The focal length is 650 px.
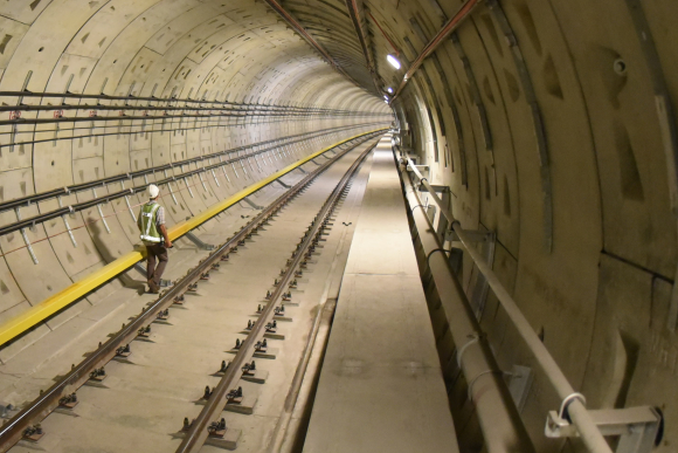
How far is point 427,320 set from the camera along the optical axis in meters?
7.06

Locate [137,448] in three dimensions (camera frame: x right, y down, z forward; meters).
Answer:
(-1.89, 2.07, 5.84)

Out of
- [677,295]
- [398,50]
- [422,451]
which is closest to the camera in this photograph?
[677,295]

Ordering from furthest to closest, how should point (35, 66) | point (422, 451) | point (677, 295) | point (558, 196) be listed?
point (35, 66) → point (558, 196) → point (422, 451) → point (677, 295)

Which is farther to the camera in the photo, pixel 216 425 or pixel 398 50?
pixel 398 50

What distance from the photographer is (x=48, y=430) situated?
5.96 m

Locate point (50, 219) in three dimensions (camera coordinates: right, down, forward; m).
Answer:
(-4.80, -0.11, 10.06)

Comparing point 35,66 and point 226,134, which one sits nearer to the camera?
point 35,66

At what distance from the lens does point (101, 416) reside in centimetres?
634

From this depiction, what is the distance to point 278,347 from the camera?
861 centimetres

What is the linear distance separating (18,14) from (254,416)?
19.2ft

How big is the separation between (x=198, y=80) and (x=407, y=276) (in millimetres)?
10394

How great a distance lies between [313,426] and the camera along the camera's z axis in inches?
184

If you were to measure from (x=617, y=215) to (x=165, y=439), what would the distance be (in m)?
4.26

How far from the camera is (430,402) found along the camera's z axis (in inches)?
204

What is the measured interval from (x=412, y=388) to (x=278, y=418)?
1843 mm

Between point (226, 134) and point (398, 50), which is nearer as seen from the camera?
point (398, 50)

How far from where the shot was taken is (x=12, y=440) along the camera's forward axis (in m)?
5.58

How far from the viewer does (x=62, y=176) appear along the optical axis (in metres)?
10.7

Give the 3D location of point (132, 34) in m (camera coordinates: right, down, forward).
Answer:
(-3.81, -3.55, 11.34)

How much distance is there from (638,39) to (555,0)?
36.0 inches

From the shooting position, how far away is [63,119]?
400 inches

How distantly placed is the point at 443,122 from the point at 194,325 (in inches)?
220
